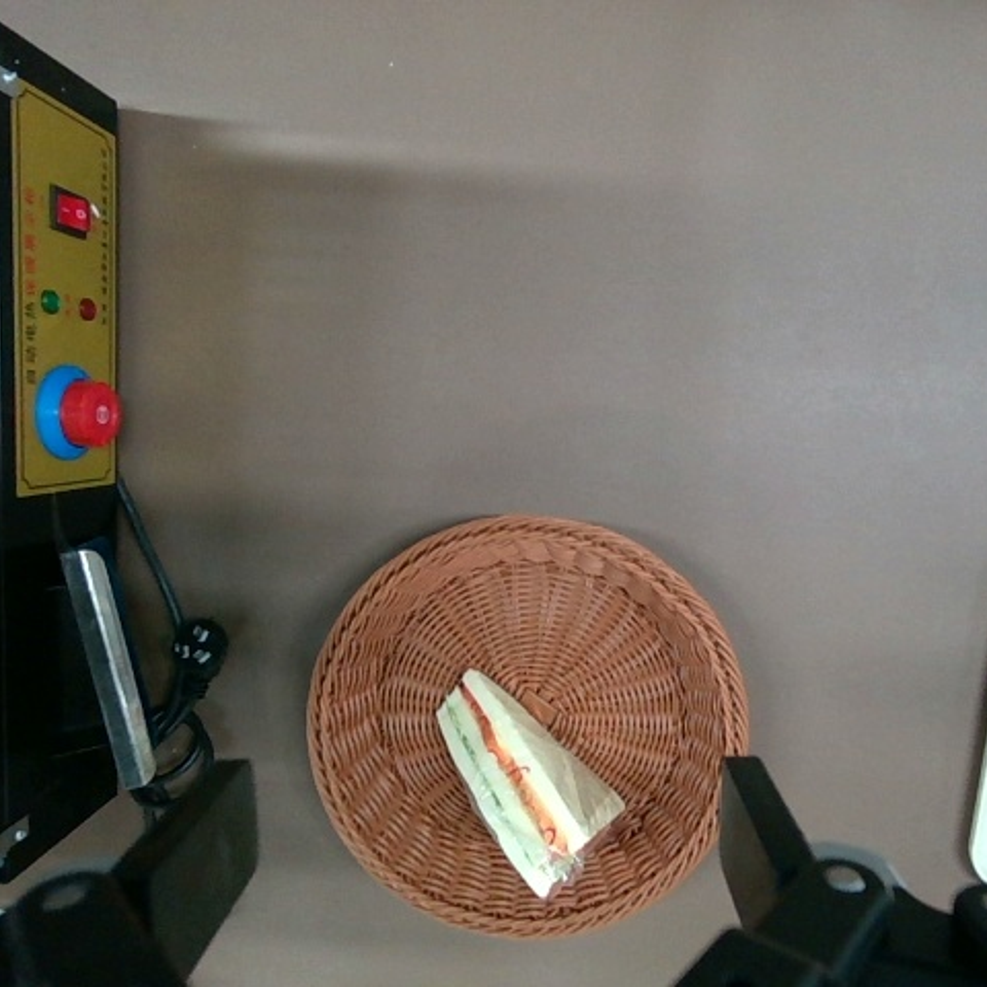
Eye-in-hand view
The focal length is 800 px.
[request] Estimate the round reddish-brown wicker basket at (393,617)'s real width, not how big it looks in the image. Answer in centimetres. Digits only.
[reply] 29.1
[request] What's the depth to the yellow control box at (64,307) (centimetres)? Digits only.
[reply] 48.5
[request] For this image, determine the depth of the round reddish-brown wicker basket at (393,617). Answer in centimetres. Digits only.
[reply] 54.7
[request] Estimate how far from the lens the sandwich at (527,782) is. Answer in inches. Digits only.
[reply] 19.3
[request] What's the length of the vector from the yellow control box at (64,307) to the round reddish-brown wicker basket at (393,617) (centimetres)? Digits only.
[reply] 27.9
